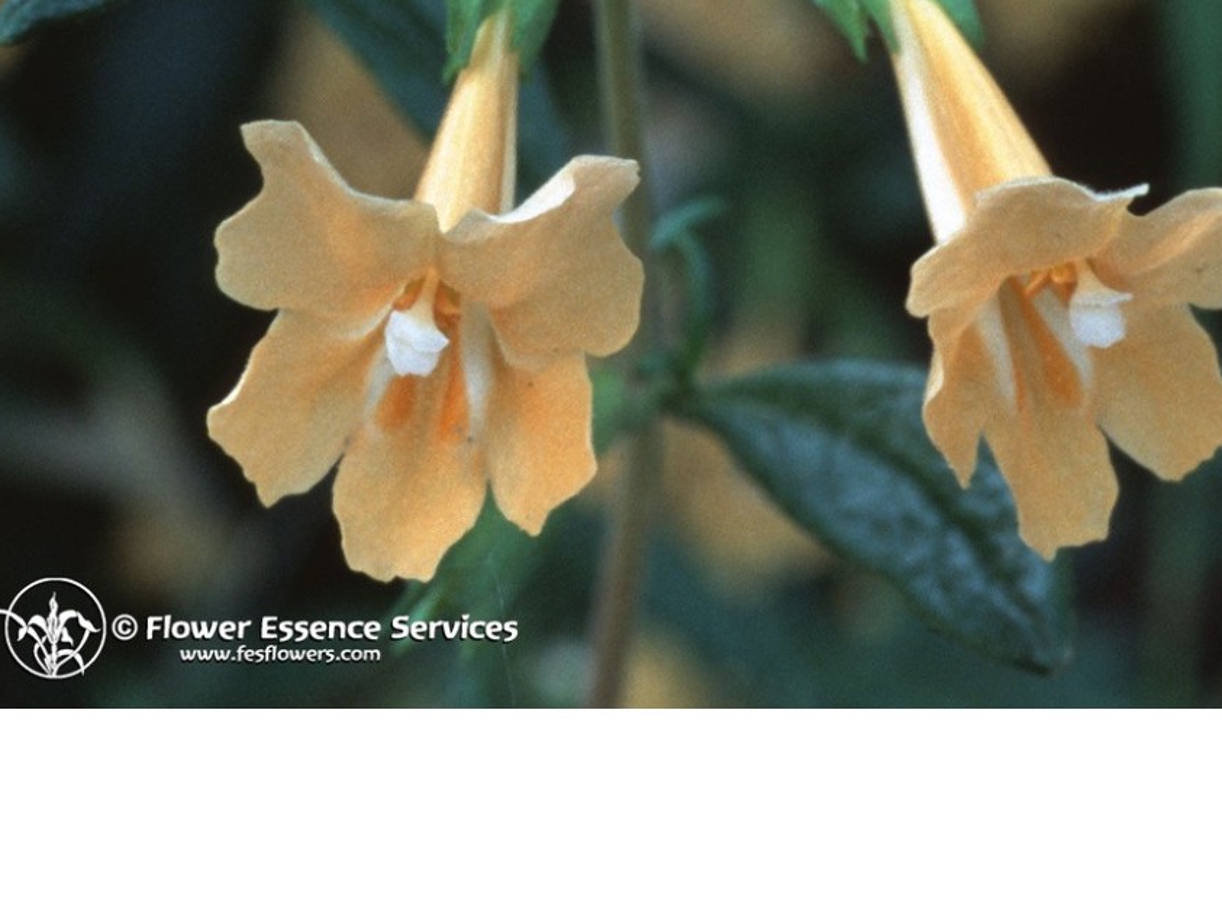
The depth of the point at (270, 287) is 176 mm.
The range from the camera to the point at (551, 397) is 181 mm.
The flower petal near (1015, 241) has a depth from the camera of 176 mm.
